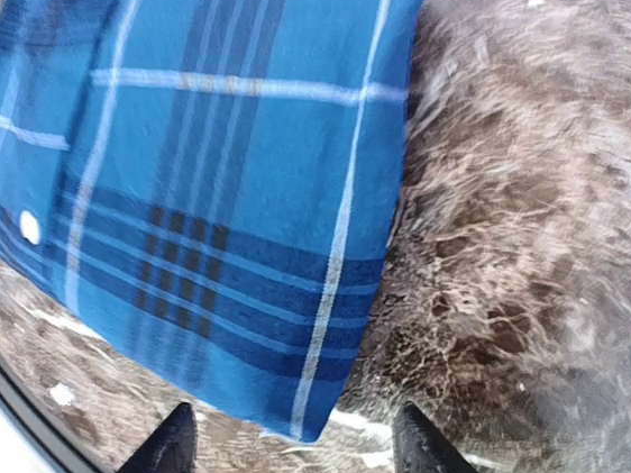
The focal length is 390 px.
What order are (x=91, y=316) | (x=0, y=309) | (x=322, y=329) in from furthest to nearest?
(x=0, y=309) → (x=91, y=316) → (x=322, y=329)

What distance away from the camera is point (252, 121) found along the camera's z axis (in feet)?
0.366

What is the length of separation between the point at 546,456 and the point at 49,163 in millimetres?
232

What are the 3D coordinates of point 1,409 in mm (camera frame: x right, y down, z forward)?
(-251, 143, 216)

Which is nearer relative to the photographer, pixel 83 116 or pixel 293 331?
pixel 293 331

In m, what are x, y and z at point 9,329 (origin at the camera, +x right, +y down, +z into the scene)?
(-0.215, 0.068, 0.206)

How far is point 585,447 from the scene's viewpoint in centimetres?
10.4

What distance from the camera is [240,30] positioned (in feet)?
0.364

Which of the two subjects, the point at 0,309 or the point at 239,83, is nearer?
the point at 239,83

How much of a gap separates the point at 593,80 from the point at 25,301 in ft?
1.029

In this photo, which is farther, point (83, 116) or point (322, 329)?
point (83, 116)

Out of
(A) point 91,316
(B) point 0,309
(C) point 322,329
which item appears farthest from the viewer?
(B) point 0,309

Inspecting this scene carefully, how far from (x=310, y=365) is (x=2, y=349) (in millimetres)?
257

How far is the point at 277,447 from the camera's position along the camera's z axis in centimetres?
14.2

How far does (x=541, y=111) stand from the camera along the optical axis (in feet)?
0.360

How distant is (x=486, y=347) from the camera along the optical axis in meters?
0.117

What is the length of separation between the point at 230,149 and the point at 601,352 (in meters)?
0.142

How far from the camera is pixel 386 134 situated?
98mm

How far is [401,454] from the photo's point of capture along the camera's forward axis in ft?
0.290

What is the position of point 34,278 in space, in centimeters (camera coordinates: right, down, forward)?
(-13.0, 2.0, 14.5)

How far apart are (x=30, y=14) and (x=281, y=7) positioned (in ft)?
0.559

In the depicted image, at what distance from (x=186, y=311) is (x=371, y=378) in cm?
6.8

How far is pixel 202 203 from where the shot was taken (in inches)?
4.66
